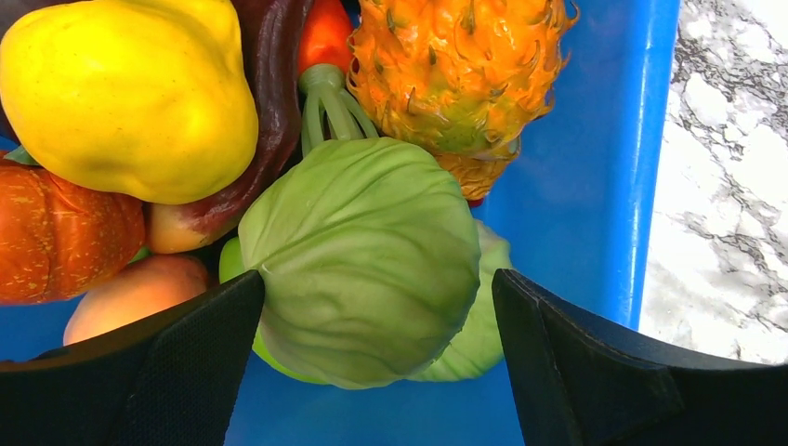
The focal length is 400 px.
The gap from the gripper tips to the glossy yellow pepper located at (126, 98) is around 9.7 cm.
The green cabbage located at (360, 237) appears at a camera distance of 13.1 cm.
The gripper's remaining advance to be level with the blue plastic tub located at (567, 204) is 4.9 cm.
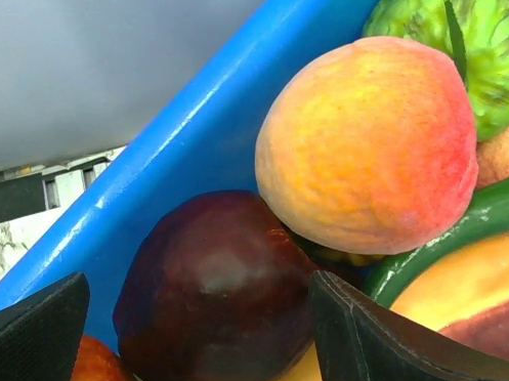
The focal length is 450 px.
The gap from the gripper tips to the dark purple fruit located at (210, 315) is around 1.5 cm.
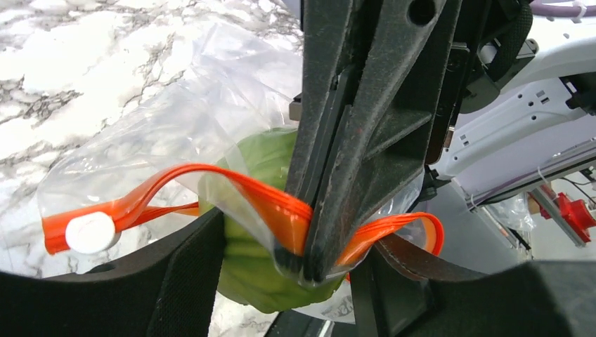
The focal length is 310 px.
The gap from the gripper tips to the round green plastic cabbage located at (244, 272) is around 3.7 cm.
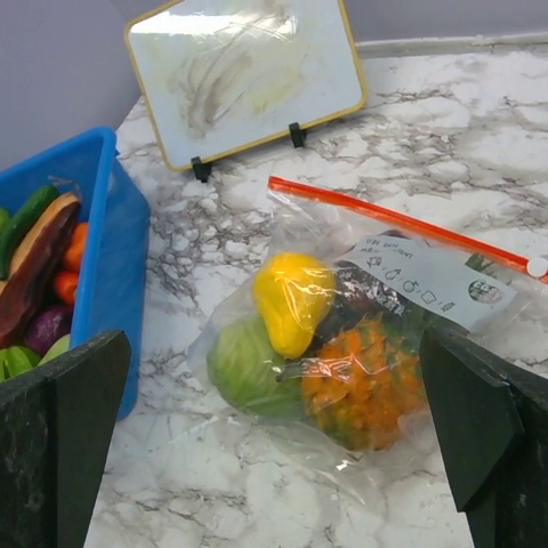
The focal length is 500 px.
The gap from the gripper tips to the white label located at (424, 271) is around 27.0 cm.
